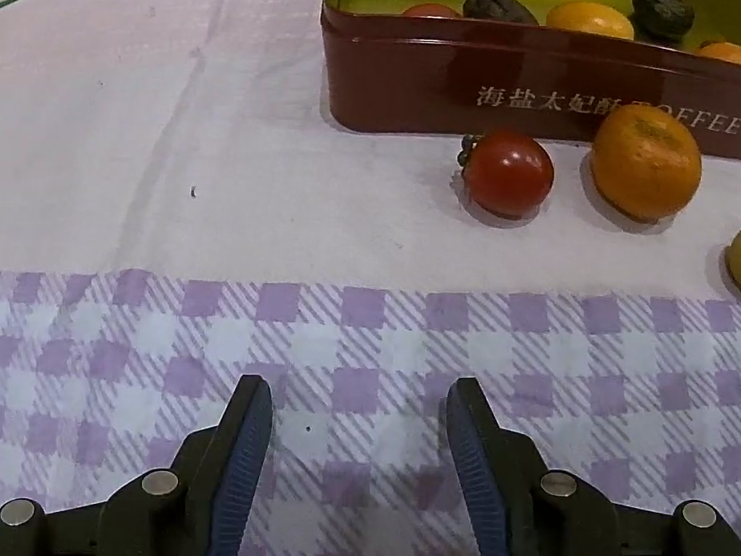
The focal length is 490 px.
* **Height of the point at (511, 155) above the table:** 0.02 m
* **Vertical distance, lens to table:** 0.14 m
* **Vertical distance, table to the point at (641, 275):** 0.00 m
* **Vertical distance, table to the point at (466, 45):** 0.04 m
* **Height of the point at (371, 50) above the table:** 0.04 m
